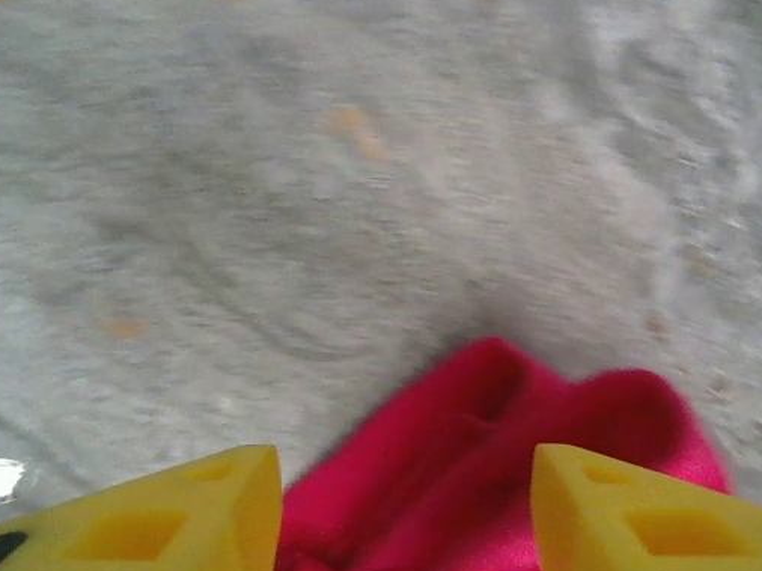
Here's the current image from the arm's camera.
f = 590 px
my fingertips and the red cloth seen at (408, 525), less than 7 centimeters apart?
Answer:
yes
